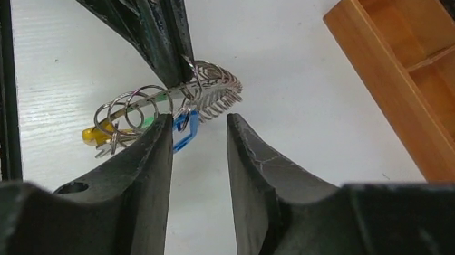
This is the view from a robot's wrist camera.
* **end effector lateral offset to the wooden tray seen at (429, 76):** 23 centimetres right
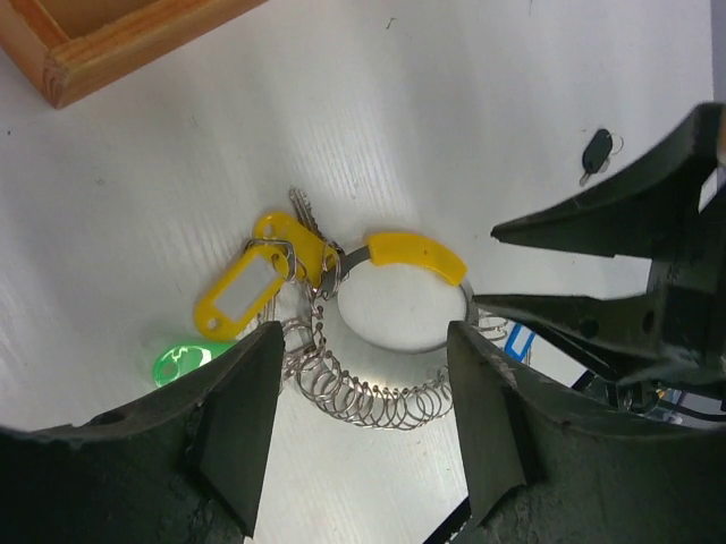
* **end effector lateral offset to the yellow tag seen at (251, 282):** 5 centimetres left
